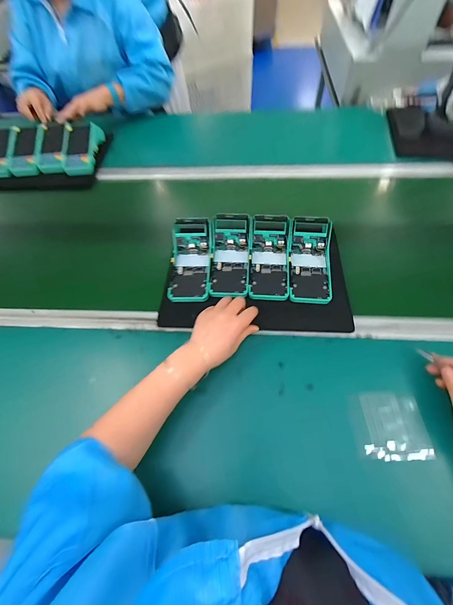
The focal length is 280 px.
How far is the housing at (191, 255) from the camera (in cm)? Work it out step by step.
Edge pixels: (193, 218), (187, 302)
Physical size ≈ 16.7 cm
Size in the image = √((193 - 187)² + (302 - 218)²) = 84 px
Distance = focal length × physical size / size in the image = 280 × 16.7 / 84 = 55.7 cm
